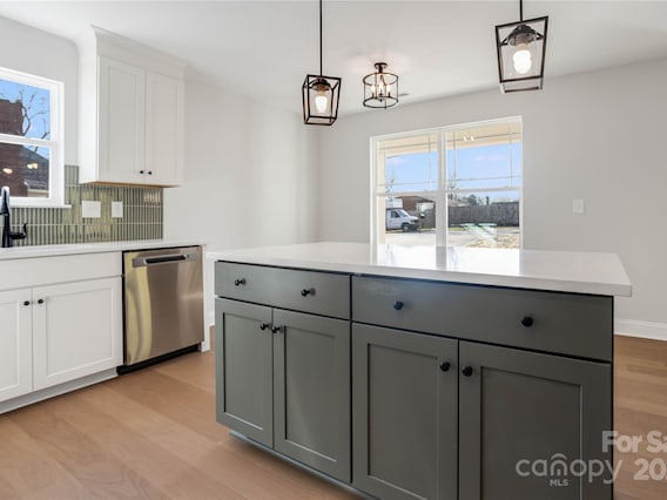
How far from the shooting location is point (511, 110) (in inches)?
160

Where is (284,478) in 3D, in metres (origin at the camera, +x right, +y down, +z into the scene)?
(-0.20, 0.94, 1.71)

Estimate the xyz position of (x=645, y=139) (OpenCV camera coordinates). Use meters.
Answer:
(2.70, -0.96, 3.47)

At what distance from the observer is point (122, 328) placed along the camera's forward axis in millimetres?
2845

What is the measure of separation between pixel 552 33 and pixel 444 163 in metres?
1.82

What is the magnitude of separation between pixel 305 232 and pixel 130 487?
396cm

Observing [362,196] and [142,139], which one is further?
[362,196]

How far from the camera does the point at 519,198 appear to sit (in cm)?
415

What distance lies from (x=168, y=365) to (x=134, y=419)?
85 cm

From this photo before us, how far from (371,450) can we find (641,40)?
357 centimetres

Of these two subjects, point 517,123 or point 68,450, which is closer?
point 68,450

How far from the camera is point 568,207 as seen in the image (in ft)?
12.6

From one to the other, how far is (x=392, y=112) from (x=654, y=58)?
8.19 ft

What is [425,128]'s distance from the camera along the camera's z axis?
4.63 metres

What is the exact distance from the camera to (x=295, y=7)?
8.63 feet

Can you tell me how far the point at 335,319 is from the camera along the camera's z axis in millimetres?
1537

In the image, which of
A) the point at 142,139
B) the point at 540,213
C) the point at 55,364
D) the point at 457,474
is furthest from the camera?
the point at 540,213

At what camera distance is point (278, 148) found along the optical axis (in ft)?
16.2

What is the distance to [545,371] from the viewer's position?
1.11 meters

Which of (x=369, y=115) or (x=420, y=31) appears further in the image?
(x=369, y=115)

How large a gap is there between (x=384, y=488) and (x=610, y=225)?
11.1 feet

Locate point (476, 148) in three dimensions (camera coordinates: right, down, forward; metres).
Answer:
(1.54, -1.10, 4.39)

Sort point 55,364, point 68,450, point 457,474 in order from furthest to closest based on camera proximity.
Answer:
point 55,364 > point 68,450 > point 457,474
